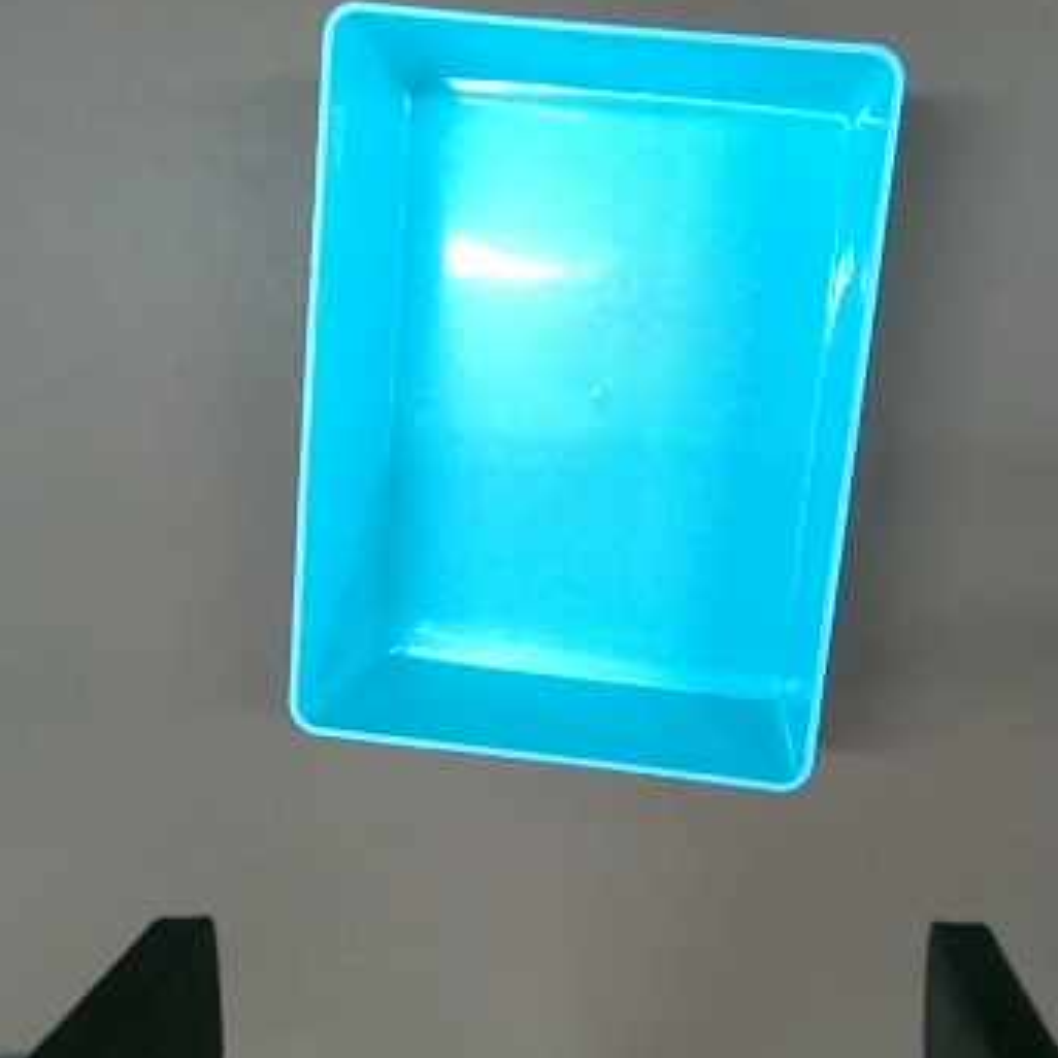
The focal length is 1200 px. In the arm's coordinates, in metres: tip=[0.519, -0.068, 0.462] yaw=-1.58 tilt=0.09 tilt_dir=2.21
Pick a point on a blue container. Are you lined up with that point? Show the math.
Blue container: pixel (348, 406)
Spot straight below the gripper: (689, 532)
Error right in the image ≈ -0.157 m
Error up in the image ≈ 0.071 m
Image right, in the arm's axes = (cos(yaw), sin(yaw)) = (cos(-1.58), sin(-1.58)) = (-0.009, -1.000)
Image up, in the arm's axes = (-sin(yaw), cos(yaw)) = (1.000, -0.009)
Move = error right × image right + error up × image up = -0.157 × (-0.009, -1.000) + 0.071 × (1.000, -0.009) = (0.072, 0.156) m
New position = tip + move = (0.519, -0.068) + (0.072, 0.156) = (0.591, 0.088) m
Length of the move = √(0.072² + 0.156²) = 0.172 m
Lined up (within 0.02 m)? 0.172 ≥ 0.02, so no
